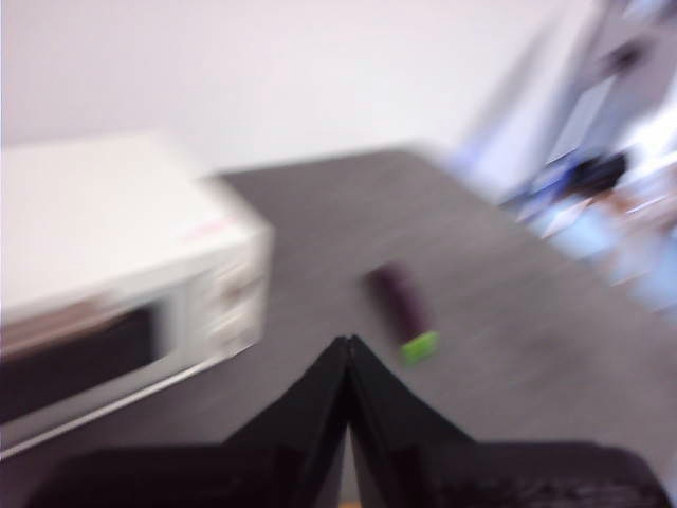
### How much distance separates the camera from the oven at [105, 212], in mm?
413mm.

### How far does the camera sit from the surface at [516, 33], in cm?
115.4cm.

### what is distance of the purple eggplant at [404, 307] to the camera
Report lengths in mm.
667mm.

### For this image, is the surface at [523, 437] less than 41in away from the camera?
Yes.

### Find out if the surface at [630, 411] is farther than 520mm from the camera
Yes.

